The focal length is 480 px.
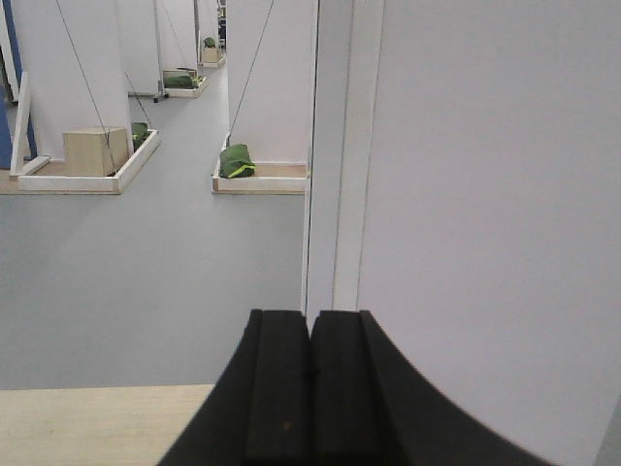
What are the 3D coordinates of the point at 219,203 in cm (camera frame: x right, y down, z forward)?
(-46.3, -7.7, 251.7)

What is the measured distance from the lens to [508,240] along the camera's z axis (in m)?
0.545

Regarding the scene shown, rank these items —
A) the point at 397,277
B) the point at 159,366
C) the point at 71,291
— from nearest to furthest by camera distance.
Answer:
the point at 397,277 < the point at 159,366 < the point at 71,291

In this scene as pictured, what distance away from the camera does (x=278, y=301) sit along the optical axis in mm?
1734

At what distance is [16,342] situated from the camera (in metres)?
1.471

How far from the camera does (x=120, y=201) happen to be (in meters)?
2.505

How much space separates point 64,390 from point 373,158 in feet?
3.841

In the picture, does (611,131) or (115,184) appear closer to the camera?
(611,131)

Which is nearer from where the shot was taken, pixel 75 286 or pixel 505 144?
pixel 505 144

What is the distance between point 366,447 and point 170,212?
242.4cm

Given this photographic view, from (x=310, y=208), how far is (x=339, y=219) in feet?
0.112

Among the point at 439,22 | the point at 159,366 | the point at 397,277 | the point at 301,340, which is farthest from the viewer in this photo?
the point at 159,366

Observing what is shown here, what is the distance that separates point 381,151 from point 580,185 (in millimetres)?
220

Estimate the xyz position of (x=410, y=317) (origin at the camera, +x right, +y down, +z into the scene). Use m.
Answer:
(0.124, 0.120, 0.578)

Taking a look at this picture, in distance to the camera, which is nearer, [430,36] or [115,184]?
[430,36]

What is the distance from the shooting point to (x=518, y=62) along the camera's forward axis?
0.470m

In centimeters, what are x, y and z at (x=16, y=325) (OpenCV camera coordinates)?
(-92.7, 34.3, 154.5)

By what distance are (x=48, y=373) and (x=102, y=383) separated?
0.557 ft

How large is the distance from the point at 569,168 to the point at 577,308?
0.596 feet

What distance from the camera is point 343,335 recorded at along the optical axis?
10.0 cm

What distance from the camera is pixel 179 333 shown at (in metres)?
1.537

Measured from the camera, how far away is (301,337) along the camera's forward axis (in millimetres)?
98

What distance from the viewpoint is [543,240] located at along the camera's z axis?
54.6 cm
